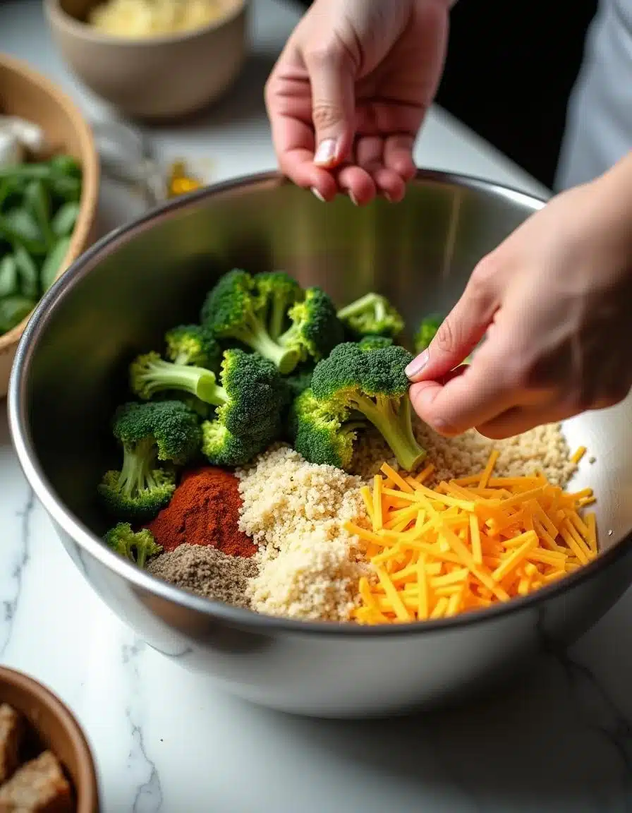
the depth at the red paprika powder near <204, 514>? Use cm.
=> approx. 62.1 cm
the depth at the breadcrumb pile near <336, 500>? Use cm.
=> approx. 62.0 cm
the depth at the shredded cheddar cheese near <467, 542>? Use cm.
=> approx. 58.1 cm
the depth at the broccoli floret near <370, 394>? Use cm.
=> approx. 62.8 cm
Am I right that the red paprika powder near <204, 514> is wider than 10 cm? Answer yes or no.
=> no
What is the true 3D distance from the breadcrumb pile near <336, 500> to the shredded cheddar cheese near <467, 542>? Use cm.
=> approx. 7.3 cm
